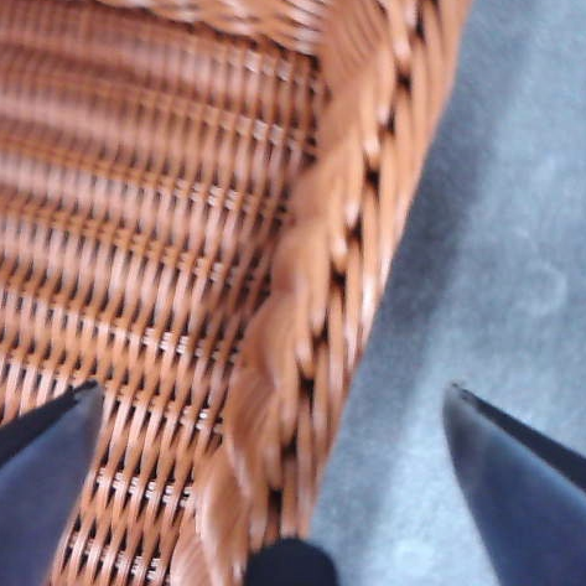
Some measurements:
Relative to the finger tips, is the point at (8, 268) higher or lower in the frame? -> higher
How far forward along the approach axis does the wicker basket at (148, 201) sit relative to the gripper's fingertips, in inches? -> 2.1
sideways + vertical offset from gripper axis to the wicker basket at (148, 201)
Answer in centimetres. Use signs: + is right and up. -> -4.1, 3.5
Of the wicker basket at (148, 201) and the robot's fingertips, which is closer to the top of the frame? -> the wicker basket at (148, 201)
